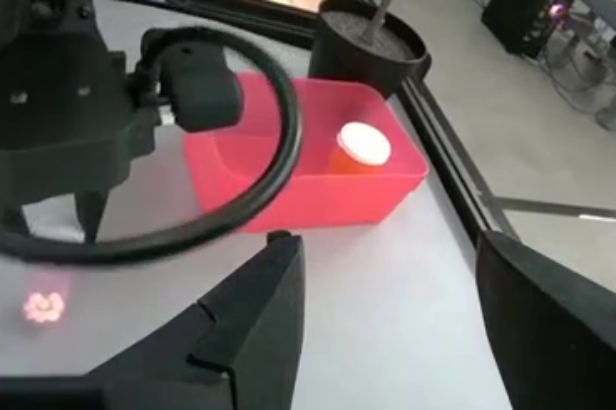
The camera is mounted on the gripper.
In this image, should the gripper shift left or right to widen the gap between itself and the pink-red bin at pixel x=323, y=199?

Right

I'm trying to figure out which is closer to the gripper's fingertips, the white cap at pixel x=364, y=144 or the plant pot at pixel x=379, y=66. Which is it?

The white cap

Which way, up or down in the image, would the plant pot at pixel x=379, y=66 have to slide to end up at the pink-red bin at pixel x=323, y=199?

Down

